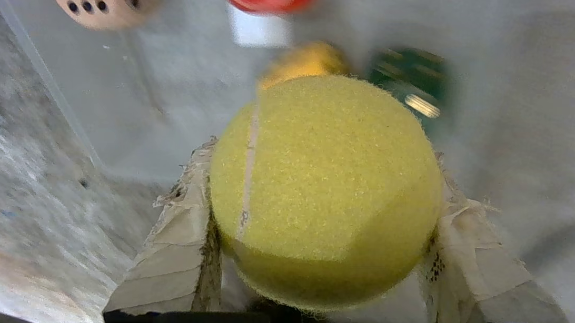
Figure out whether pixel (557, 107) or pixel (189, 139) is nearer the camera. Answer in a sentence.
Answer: Pixel (557, 107) sits closer.
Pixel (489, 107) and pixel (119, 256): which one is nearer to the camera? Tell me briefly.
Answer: Pixel (489, 107), by the look of it.
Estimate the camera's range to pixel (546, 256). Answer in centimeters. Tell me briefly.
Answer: Close to 29.9 cm.
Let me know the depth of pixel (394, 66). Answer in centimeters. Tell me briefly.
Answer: Around 22.8 cm.
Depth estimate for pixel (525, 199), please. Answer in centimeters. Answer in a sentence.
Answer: The depth is 27.4 cm.
